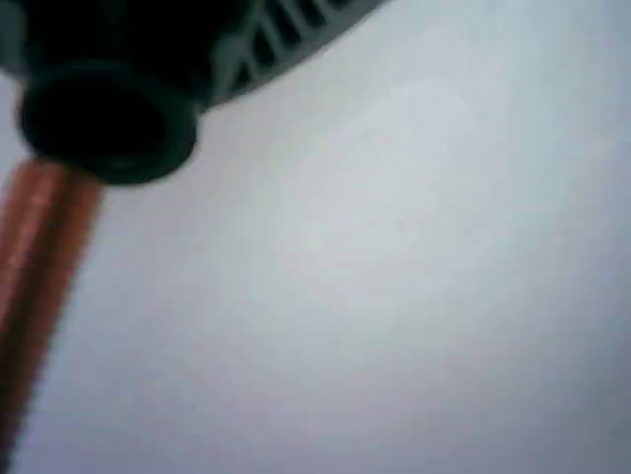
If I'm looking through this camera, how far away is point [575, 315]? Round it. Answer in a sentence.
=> Along the camera's viewing axis, point [575, 315] is 21 cm out.
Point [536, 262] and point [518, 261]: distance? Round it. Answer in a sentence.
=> Point [536, 262] and point [518, 261] are 1 cm apart.
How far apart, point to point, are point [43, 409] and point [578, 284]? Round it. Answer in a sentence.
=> The Euclidean distance from point [43, 409] to point [578, 284] measures 27 cm.
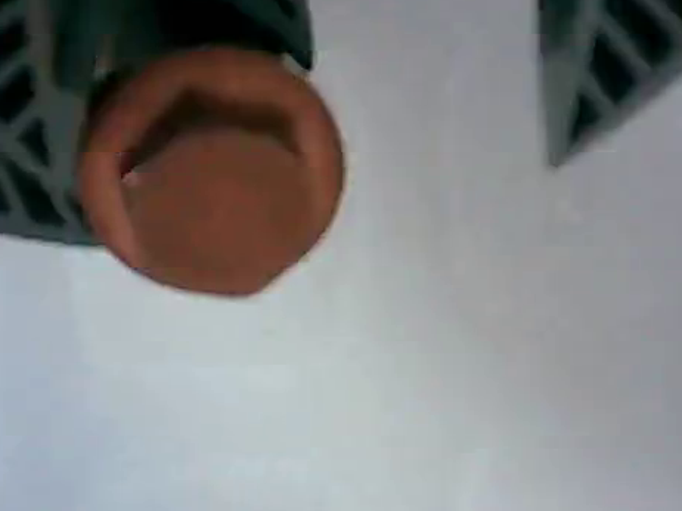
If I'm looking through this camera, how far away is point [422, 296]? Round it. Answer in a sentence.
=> Along the camera's viewing axis, point [422, 296] is 24 cm out.
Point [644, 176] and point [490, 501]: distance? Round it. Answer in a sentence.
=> Point [644, 176] and point [490, 501] are 13 cm apart.
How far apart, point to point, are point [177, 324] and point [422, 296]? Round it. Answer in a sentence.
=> The Euclidean distance from point [177, 324] to point [422, 296] measures 9 cm.
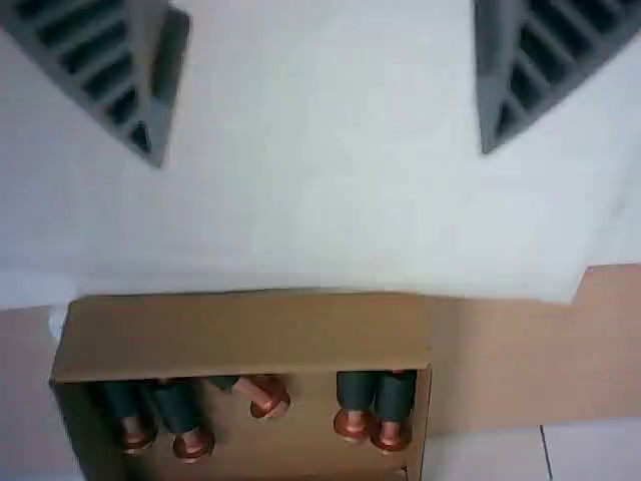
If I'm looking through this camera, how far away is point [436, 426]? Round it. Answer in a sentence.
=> Along the camera's viewing axis, point [436, 426] is 26 cm out.
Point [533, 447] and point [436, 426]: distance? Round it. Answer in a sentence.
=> Point [533, 447] and point [436, 426] are 5 cm apart.
